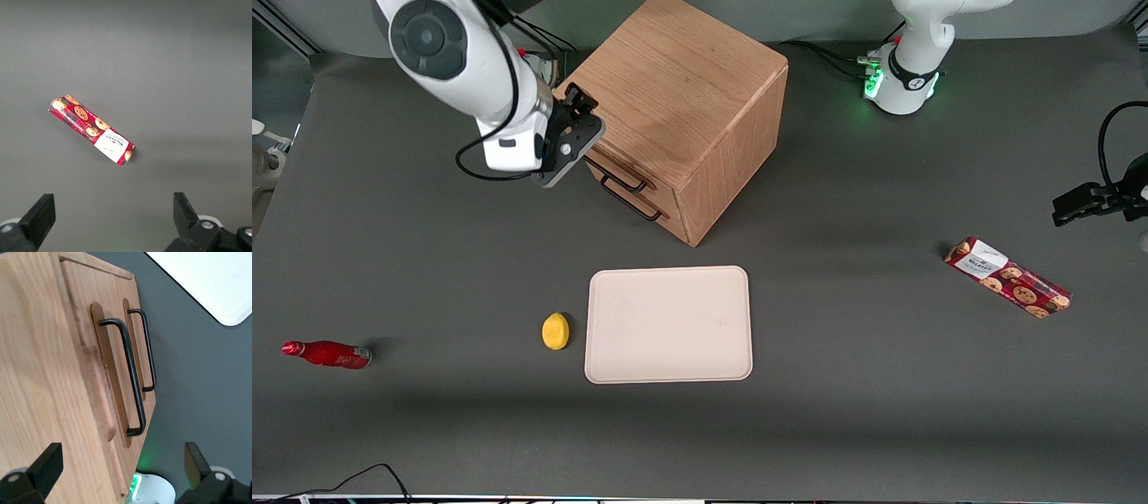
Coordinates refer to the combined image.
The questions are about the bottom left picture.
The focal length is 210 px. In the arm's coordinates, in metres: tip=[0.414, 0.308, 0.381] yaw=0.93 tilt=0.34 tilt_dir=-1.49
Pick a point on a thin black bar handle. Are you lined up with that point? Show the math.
Thin black bar handle: pixel (131, 375)
Spot straight below the gripper: (172, 342)
Error right in the image: about -0.026 m
Error up in the image: about 0.012 m (as if seen from straight overhead; perspective puts the point's pixel below the landing spot)
Image right, in the arm's axes = (cos(yaw), sin(yaw)) = (cos(0.93), sin(0.93)) = (0.598, 0.802)
Image up, in the arm's axes = (-sin(yaw), cos(yaw)) = (-0.802, 0.598)
Move = error right * image right + error up * image up = -0.026 * (0.598, 0.802) + 0.012 * (-0.802, 0.598) = (-0.025, -0.014) m
New position = tip + move = (0.414, 0.308) + (-0.025, -0.014) = (0.389, 0.294) m
Distance to move = sqrt((-0.025)^2 + (-0.014)^2) = 0.029 m
Lined up (within 0.02 m)? 0.029 >= 0.02, so no
